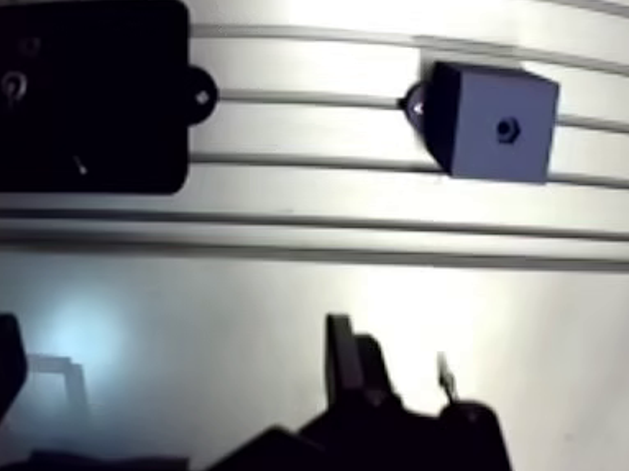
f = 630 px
If I'm looking through this camera, how far away is the point at <214, 94>? No need to be exact.
=> 459 mm
How much more distant from the viewpoint is the point at <547, 455> than the point at <248, 276>? No need to be exact.
=> 96 mm
Estimate the distance between the camera and the point at <191, 50>. No need to be exact.
=> 453 mm
Distance, the point at <383, 81> to the point at <248, 276>? No need to be exact.
=> 190 mm
